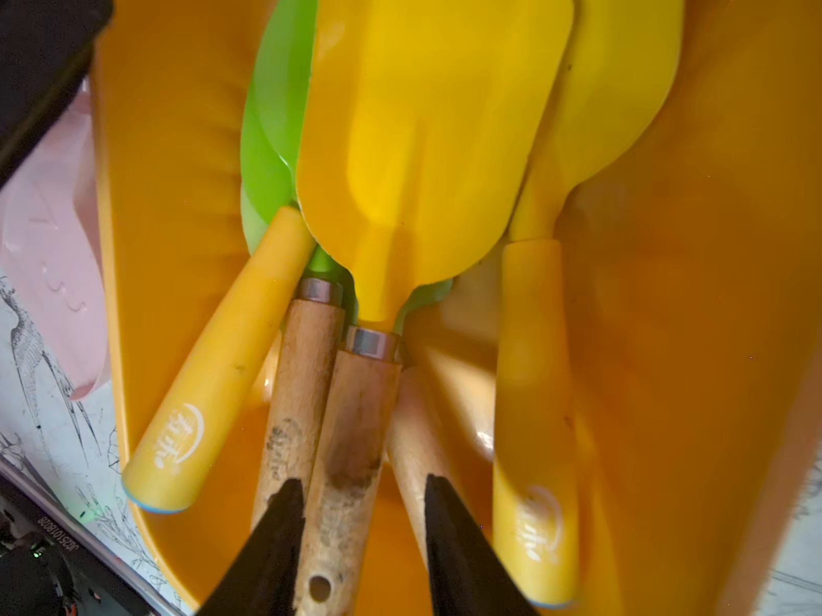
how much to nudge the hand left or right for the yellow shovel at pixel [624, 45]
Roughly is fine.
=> 7 cm to the right
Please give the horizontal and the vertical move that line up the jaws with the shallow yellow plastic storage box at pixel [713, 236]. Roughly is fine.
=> 8 cm to the right, 7 cm up
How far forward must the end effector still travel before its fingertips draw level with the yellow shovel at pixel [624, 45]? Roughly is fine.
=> 5 cm
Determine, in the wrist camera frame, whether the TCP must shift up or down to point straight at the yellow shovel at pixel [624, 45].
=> up
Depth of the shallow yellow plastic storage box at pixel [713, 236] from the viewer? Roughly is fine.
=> 8 cm
